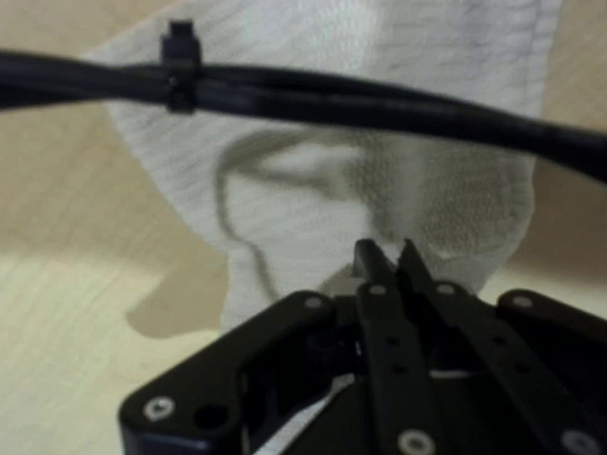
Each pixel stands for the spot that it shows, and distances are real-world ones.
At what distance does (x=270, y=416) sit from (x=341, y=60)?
0.434ft

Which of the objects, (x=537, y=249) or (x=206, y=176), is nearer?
(x=206, y=176)

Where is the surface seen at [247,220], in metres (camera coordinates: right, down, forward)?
(-0.026, -0.003, 0.219)

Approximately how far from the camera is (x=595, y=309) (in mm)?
261

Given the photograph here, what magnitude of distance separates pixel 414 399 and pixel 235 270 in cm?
16.4

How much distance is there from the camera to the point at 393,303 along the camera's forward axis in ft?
0.40

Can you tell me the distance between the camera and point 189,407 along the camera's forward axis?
0.09 metres

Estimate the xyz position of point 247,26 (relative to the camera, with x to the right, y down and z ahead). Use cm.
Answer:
(-2.2, -7.7, 17.8)

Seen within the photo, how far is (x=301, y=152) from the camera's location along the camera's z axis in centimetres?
19.9

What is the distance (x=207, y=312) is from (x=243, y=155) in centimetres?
10.6

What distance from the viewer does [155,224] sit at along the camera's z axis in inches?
9.15

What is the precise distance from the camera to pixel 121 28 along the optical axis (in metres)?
0.18

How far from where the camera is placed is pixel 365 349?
9.6 cm

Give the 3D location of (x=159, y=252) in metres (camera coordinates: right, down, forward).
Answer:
(-0.075, 0.013, 0.242)

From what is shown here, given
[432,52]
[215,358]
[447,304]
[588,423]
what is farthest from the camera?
[432,52]

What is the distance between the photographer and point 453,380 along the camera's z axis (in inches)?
3.77

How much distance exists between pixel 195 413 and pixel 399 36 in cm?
14.9

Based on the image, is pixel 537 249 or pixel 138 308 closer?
pixel 537 249

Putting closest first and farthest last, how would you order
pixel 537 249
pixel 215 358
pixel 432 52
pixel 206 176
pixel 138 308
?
pixel 215 358, pixel 432 52, pixel 206 176, pixel 537 249, pixel 138 308

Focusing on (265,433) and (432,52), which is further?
(432,52)

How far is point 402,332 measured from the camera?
10.1 centimetres

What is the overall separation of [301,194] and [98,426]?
0.785ft

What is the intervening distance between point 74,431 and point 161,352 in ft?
0.36
